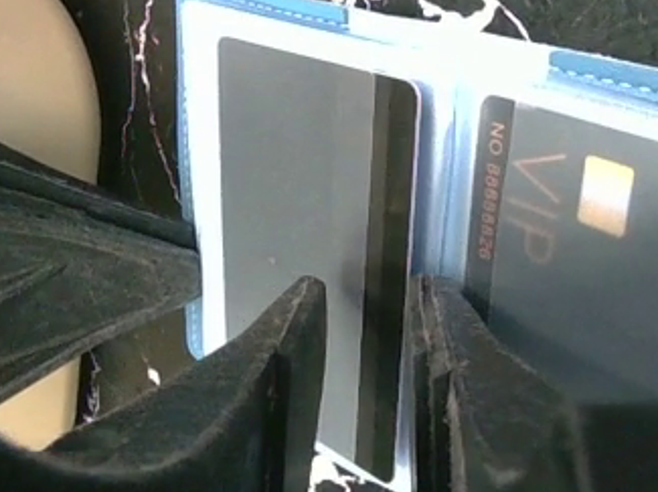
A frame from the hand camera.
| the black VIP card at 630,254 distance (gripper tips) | 5.2 cm. |
